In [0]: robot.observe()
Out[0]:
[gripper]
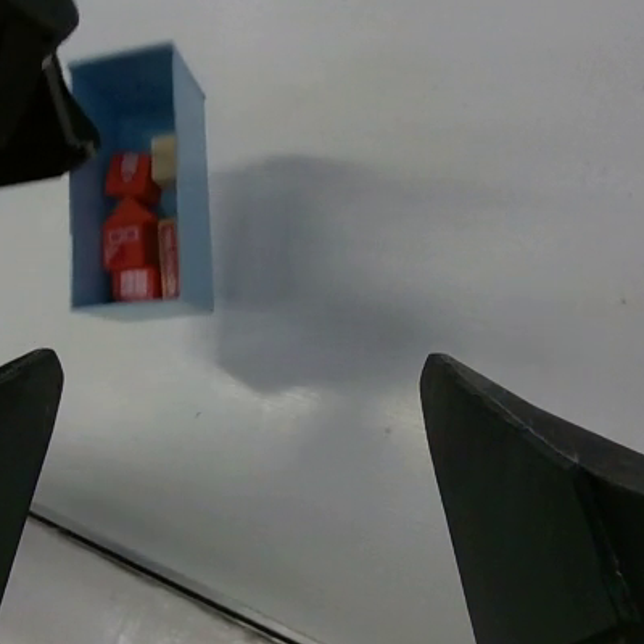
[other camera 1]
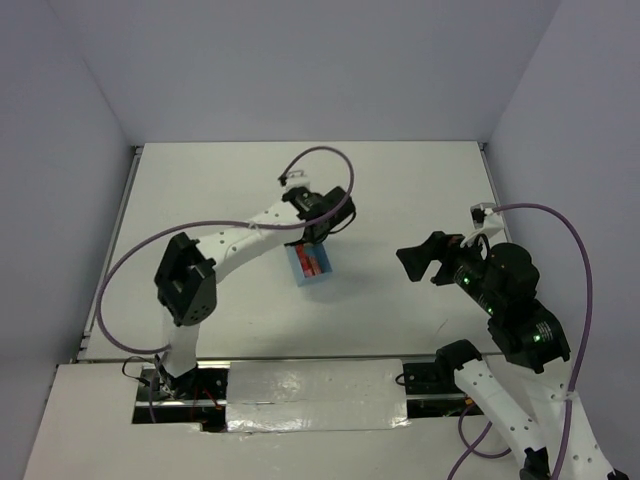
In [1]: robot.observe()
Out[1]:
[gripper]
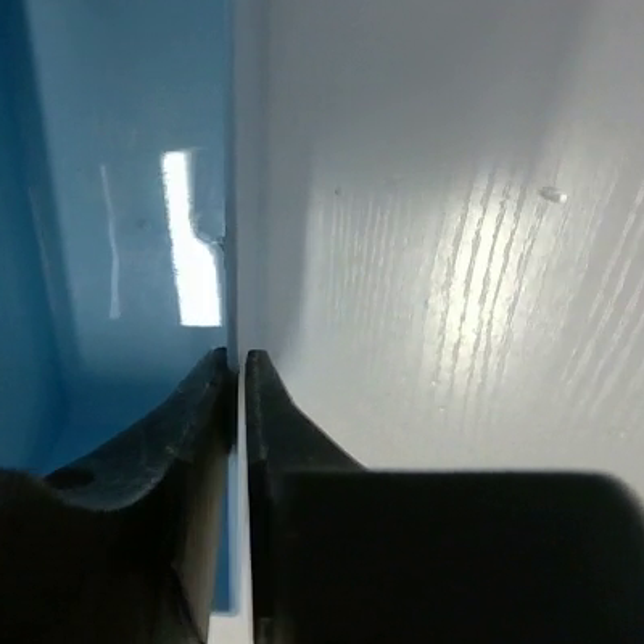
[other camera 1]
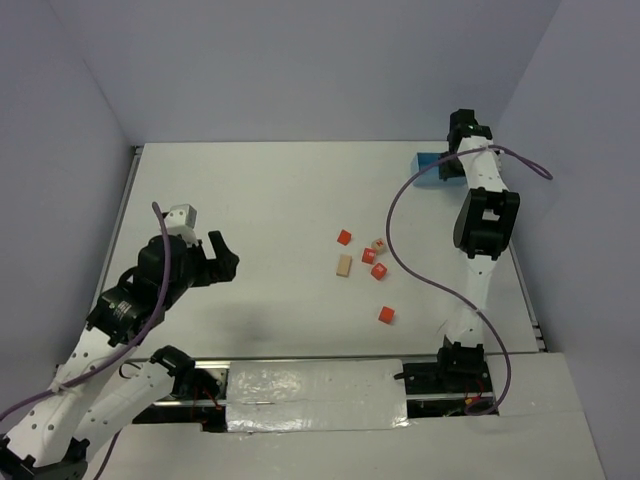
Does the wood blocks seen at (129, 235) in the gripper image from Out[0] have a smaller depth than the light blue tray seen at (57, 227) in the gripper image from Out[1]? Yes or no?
no

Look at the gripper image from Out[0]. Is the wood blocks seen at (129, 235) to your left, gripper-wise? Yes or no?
yes

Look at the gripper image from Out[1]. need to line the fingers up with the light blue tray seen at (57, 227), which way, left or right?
left

